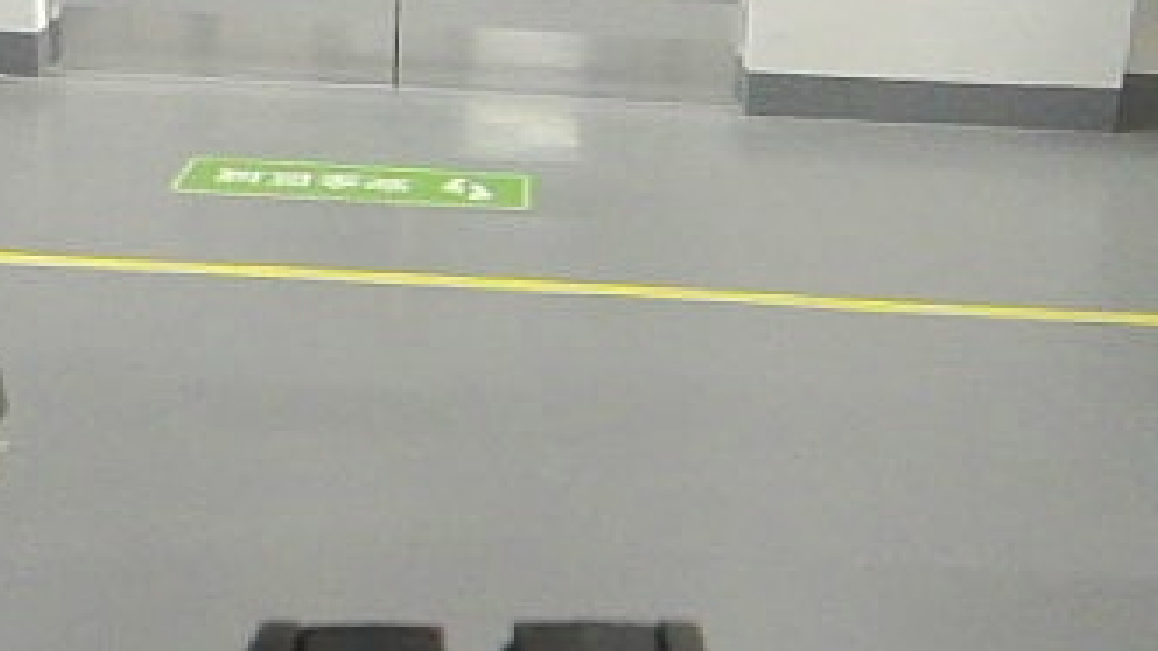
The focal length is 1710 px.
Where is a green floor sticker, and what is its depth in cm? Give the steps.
Location: (218, 176)
Endpoints: (183, 174), (529, 192)
Apparent span = √((529 − 183)² + (192 − 174)²) = 346 px
Real span ≈ 74.9 cm
Depth = focal length × real span ÷ apparent span = 1710 × 74.9 ÷ 346 = 370.2 cm
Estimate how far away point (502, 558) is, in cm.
212.5
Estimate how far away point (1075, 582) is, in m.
2.12
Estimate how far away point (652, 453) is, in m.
2.43
